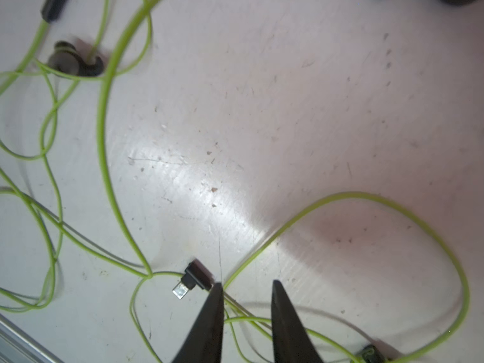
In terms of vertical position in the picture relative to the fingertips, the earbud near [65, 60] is further up.
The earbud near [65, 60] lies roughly 5.6 inches from the fingertips.
